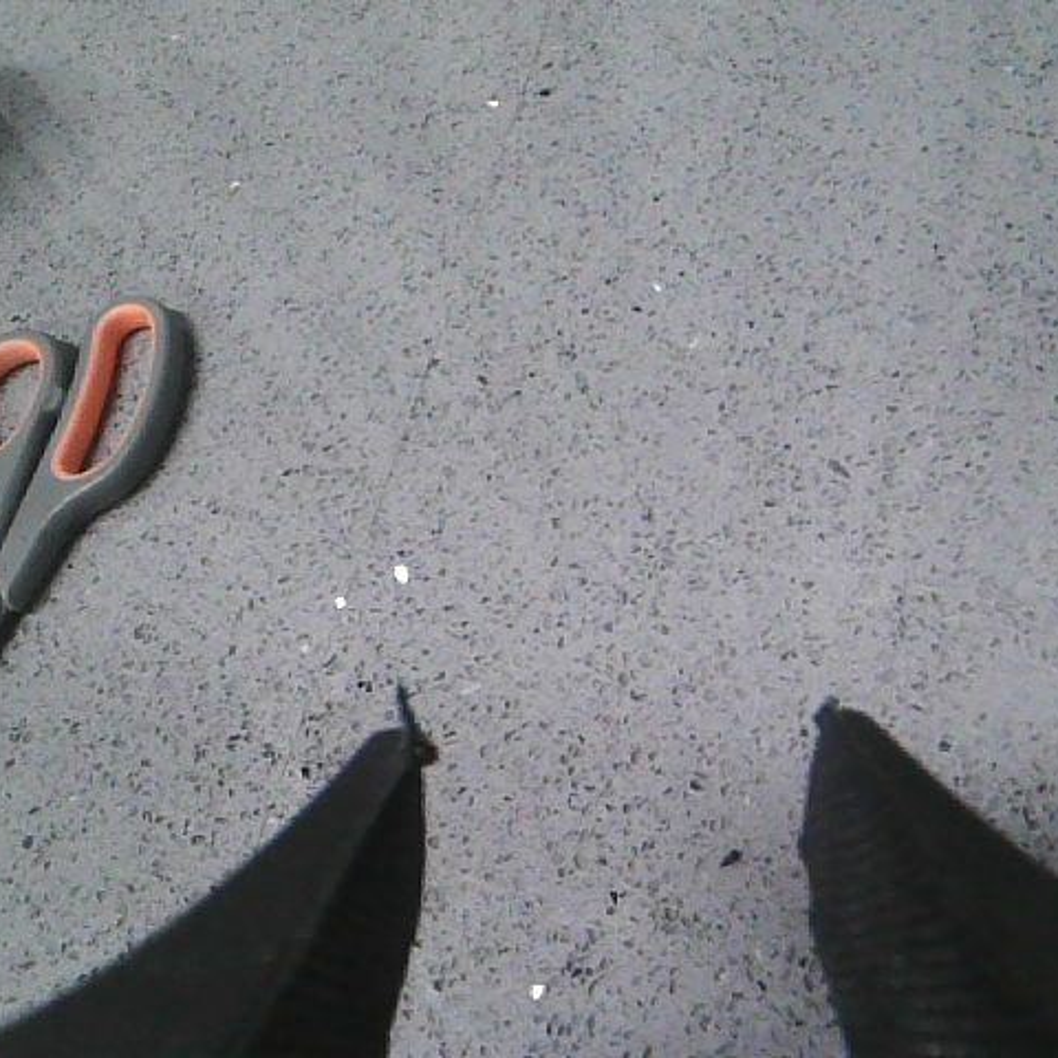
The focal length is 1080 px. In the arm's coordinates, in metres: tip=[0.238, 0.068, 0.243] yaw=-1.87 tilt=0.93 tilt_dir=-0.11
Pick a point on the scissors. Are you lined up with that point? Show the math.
Scissors: at (36, 486)
Where the gripper would land if it went straight down: (777, 972)
Gap right in the image ~ -0.198 m
Gap up in the image ~ 0.139 m
Image right, in the arm's axes = (cos(yaw), sin(yaw)) = (cos(-1.87), sin(-1.87)) = (-0.295, -0.956)
Image up, in the arm's axes = (-sin(yaw), cos(yaw)) = (0.956, -0.295)
Move = gap right * image right + gap up * image up = -0.198 * (-0.295, -0.956) + 0.139 * (0.956, -0.295) = (0.191, 0.148) m
Goal = tip + move = (0.238, 0.068) + (0.191, 0.148) = (0.429, 0.216) m
Length of the move = sqrt(0.191**2 + 0.148**2) = 0.242 m
Lined up (within 0.02 m)? 0.242 >= 0.02, so no
